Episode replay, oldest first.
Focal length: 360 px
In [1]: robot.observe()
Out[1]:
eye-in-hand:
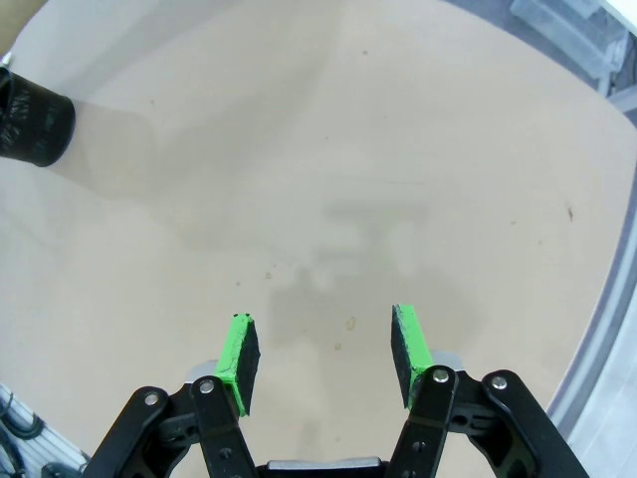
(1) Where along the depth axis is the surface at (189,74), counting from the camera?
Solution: The surface at (189,74) has a depth from the camera of 27 centimetres.
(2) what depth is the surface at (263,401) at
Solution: The surface at (263,401) lies at roughly 27 centimetres from the camera.
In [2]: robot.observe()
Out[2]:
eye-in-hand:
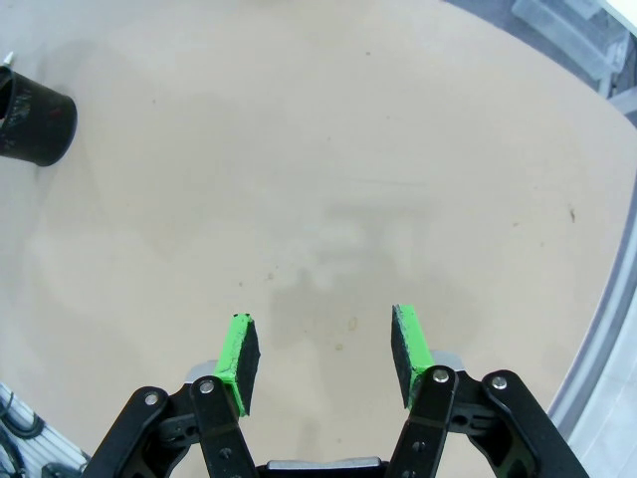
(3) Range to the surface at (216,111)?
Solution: The camera is separated from the surface at (216,111) by 27 centimetres.
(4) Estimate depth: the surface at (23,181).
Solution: The surface at (23,181) lies at roughly 29 centimetres from the camera.
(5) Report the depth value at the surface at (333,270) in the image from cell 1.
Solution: Relative to the camera, the surface at (333,270) in the image from cell 1 sits at a depth of 26 centimetres.
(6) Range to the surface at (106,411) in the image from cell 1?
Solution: The distance from the camera to the surface at (106,411) in the image from cell 1 is 28 centimetres.
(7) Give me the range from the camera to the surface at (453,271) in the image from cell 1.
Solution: The surface at (453,271) in the image from cell 1 has a depth from the camera of 25 centimetres.
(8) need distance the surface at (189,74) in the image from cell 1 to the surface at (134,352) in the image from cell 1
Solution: As the crow flies, the surface at (189,74) in the image from cell 1 to the surface at (134,352) in the image from cell 1 is 24 centimetres.
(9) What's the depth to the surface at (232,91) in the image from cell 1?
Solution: Measured from the camera, the surface at (232,91) in the image from cell 1 is 27 centimetres away.
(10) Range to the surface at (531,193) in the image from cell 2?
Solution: In camera coordinates, the surface at (531,193) in the image from cell 2 has a depth of 26 centimetres.
